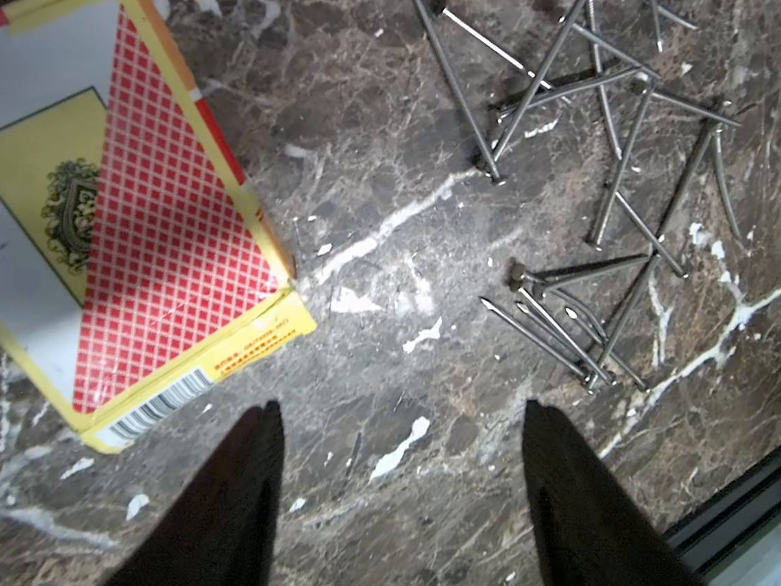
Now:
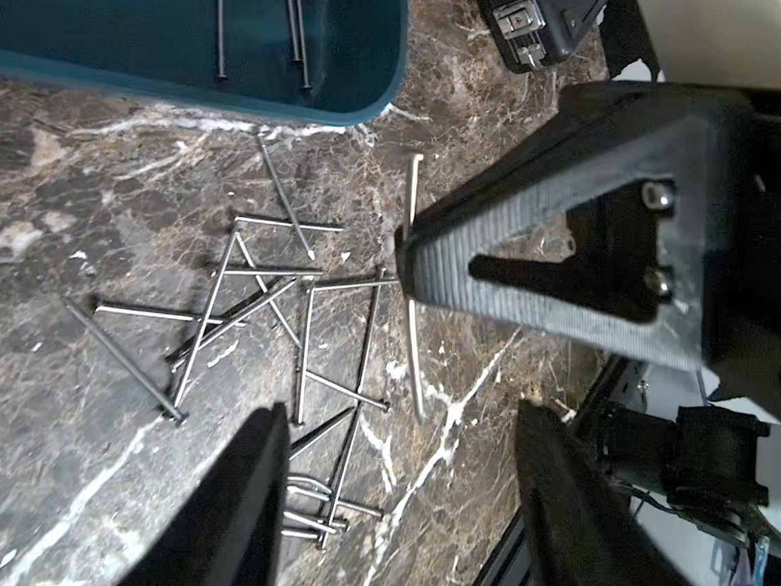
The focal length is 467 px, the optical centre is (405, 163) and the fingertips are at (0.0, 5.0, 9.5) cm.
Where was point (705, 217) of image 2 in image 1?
out of view
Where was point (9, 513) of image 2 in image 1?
[331, 204]
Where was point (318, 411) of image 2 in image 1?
[612, 243]
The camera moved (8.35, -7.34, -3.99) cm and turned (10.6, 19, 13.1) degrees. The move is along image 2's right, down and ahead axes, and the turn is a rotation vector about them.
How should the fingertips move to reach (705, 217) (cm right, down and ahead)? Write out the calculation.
Match in image 1: out of view, so can't triangulate
Depth by eye ≈ 11.1 cm
Right of the camera = (x - centre x) * depth / focal length = (705 - 405) * 11.1 / 467 = 7.1 cm
Down from the camera = (y - centre y) * depth / focal length = (217 - 163) * 11.1 / 467 = 1.3 cm
Offset = (right, down, depth) - fingertips = (7.1, 1.3, 11.1) - (0.0, 5.0, 9.5) = (7.1, -3.7, 1.6) cm
If I closed now, would that point be between the fingertips? no
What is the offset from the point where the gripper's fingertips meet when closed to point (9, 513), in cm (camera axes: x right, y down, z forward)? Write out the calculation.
Match in image 1: (331, 204)
Lens distortion: small, but non-square pixels can throw off triangulation
Depth by eye ≈ 17.8 cm
Right of the camera ≈ -15.1 cm
Down from the camera ≈ 12.6 cm
Offset = (right, down, depth) - fingertips = (-15.1, 12.6, 17.8) - (0.0, 5.0, 9.5) = (-15.1, 7.6, 8.3) cm
If I closed now, would that point be between the fingertips? no
